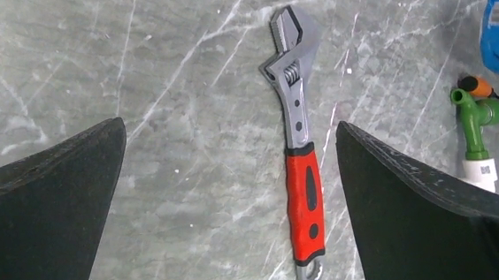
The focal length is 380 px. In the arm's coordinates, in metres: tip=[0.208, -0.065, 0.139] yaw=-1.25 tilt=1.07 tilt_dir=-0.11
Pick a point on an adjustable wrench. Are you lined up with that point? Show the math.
Adjustable wrench: pixel (286, 70)
Going straight down, the gripper lands at: (115, 114)
Offset right in the image ≈ 0.138 m
Offset up in the image ≈ 0.036 m
Image right, in the arm's axes = (cos(yaw), sin(yaw)) = (cos(-1.25), sin(-1.25)) = (0.315, -0.949)
Image up, in the arm's axes = (-sin(yaw), cos(yaw)) = (0.949, 0.315)
Move = offset right × image right + offset up × image up = 0.138 × (0.315, -0.949) + 0.036 × (0.949, 0.315) = (0.078, -0.120) m
Goal = tip + move = (0.208, -0.065) + (0.078, -0.120) = (0.286, -0.185) m
Distance to move = √(0.078² + (-0.120)²) = 0.143 m
Lined up (within 0.02 m)? 0.143 ≥ 0.02, so no
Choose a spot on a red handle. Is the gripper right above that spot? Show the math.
Red handle: pixel (304, 182)
Going straight down, the gripper lands at: (115, 114)
Offset right in the image ≈ 0.162 m
Offset up in the image ≈ -0.061 m
Image right, in the arm's axes = (cos(yaw), sin(yaw)) = (cos(-1.25), sin(-1.25)) = (0.315, -0.949)
Image up, in the arm's axes = (-sin(yaw), cos(yaw)) = (0.949, 0.315)
Move = offset right × image right + offset up × image up = 0.162 × (0.315, -0.949) + (-0.061) × (0.949, 0.315) = (-0.007, -0.173) m
Goal = tip + move = (0.208, -0.065) + (-0.007, -0.173) = (0.201, -0.238) m
Distance to move = √((-0.007)² + (-0.173)²) = 0.173 m
Lined up (within 0.02 m)? 0.173 ≥ 0.02, so no
